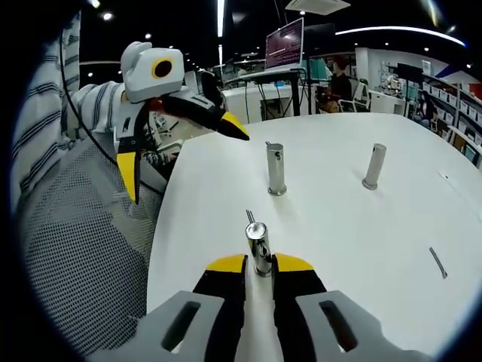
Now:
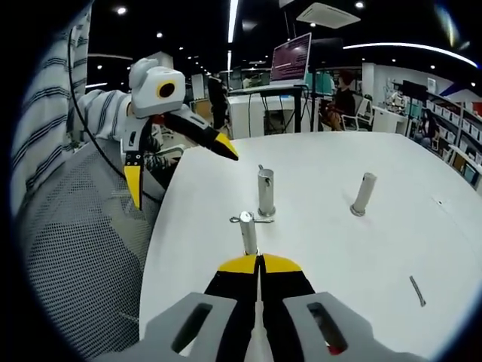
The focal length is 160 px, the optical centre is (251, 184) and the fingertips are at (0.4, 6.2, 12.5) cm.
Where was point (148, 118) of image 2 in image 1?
[144, 102]
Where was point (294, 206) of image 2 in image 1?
[306, 183]
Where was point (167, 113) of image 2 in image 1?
[165, 96]
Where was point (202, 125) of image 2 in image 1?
[205, 105]
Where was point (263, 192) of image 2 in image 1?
[274, 167]
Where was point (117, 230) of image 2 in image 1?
[119, 228]
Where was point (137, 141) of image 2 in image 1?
[132, 126]
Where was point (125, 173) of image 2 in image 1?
[118, 161]
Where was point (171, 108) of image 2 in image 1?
[169, 89]
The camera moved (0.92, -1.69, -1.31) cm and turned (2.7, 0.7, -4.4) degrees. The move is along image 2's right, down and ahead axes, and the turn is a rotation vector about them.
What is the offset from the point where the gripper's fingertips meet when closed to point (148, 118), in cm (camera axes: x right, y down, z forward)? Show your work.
Match in image 1: (144, 102)
Lens distortion: too large to triangulate
Estimated depth ~ 17.0 cm
Right of the camera ~ -14.0 cm
Down from the camera ~ -9.0 cm
Offset = (right, down, depth) - fingertips = (-14.0, -9.0, 17.0) - (0.4, 6.2, 12.5) = (-14.4, -15.2, 4.5) cm
Would closing now pinch that exact spot? no
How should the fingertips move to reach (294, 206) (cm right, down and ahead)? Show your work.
Match in image 1: (306, 183)
Lens distortion: too large to triangulate
Estimated depth ~ 23.3 cm
Right of the camera ~ 6.5 cm
Down from the camera ~ 3.2 cm
Offset = (right, down, depth) - fingertips = (6.5, 3.2, 23.3) - (0.4, 6.2, 12.5) = (6.1, -3.0, 10.8) cm
Would closing now pinch that exact spot? no
